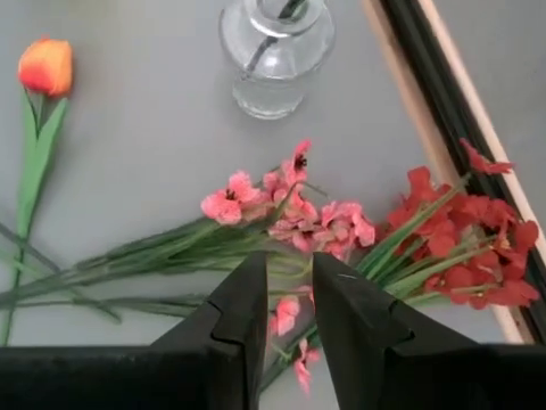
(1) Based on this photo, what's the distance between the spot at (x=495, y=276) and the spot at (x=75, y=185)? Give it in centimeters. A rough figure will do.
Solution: It comes to 32 cm.
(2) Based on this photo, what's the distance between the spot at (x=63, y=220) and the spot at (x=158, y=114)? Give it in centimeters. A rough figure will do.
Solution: It comes to 11 cm.
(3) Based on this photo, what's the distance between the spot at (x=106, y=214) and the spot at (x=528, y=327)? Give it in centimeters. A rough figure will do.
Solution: It comes to 34 cm.
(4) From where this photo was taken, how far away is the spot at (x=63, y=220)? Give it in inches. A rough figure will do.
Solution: 11 in from the camera.
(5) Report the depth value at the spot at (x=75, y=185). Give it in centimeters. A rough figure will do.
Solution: Roughly 28 cm.
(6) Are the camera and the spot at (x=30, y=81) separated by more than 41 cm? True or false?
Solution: false
